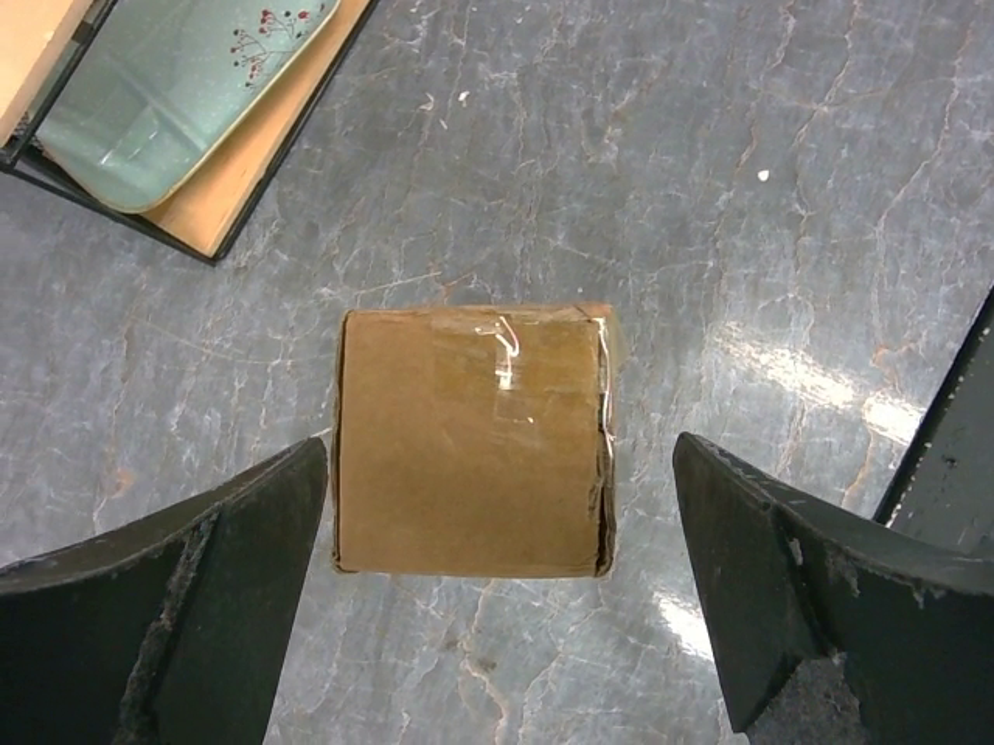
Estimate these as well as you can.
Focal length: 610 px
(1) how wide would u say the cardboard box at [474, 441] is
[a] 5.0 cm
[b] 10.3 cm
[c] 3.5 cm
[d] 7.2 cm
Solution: d
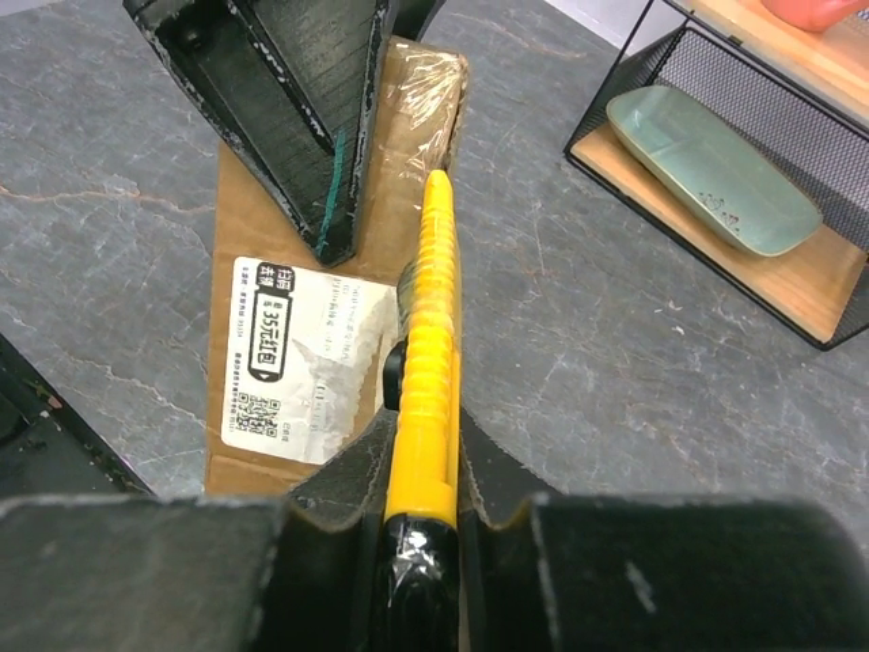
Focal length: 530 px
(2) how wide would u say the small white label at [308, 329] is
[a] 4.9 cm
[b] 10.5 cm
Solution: a
